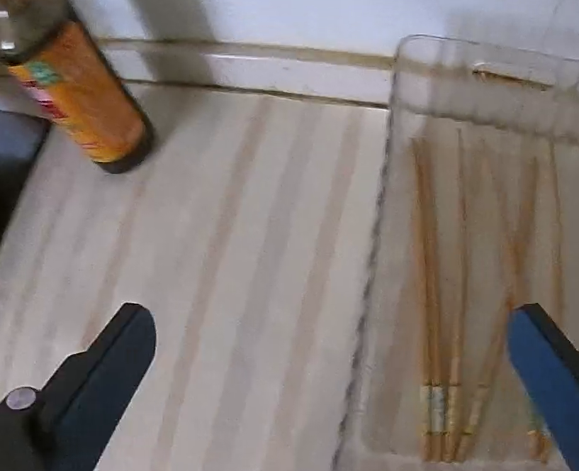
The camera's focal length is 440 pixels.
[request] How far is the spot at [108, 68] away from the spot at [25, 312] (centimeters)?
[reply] 21.5 centimeters
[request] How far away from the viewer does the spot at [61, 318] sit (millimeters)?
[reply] 320 millimeters
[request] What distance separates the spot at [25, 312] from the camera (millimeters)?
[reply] 326 millimeters
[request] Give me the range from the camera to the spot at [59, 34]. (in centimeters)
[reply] 22.2 centimeters
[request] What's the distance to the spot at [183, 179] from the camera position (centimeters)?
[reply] 34.4 centimeters
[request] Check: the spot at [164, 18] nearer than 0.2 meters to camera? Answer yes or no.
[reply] no
